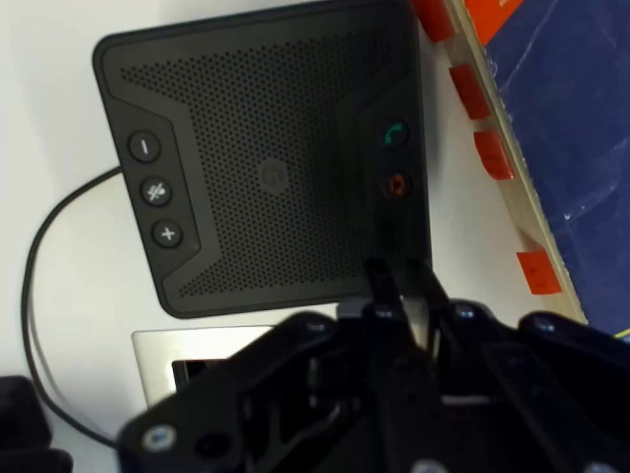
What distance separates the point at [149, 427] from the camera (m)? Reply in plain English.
The point at [149, 427] sits 0.086 m from the camera.
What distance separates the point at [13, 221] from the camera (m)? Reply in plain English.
The point at [13, 221] sits 0.267 m from the camera.
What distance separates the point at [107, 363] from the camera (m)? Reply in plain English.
The point at [107, 363] sits 0.301 m from the camera.
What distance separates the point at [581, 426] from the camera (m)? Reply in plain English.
The point at [581, 426] sits 0.078 m from the camera.
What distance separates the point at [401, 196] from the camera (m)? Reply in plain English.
The point at [401, 196] sits 0.186 m from the camera.
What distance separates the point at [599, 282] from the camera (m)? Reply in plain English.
The point at [599, 282] sits 0.225 m from the camera.
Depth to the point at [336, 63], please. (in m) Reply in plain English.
In camera coordinates, the point at [336, 63] has a depth of 0.171 m.
